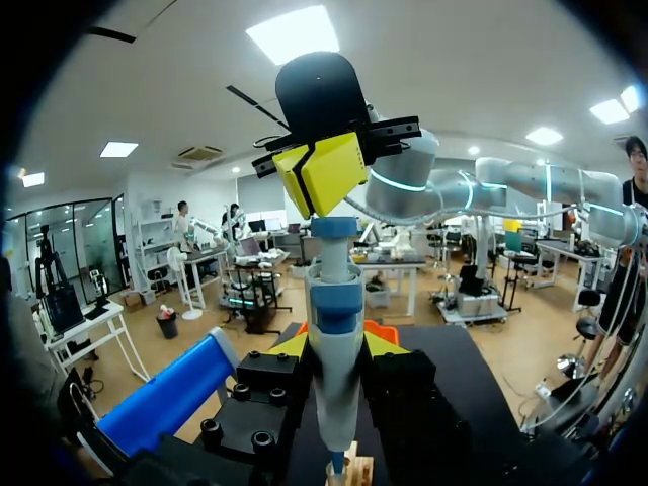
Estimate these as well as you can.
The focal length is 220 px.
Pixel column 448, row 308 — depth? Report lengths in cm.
About 210 cm

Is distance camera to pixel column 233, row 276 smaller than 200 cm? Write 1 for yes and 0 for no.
0

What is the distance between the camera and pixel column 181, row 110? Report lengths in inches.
About 62 in

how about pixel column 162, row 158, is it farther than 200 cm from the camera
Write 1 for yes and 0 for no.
1

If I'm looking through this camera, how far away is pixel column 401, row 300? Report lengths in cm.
About 275 cm

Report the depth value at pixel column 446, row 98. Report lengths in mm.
About 1908 mm

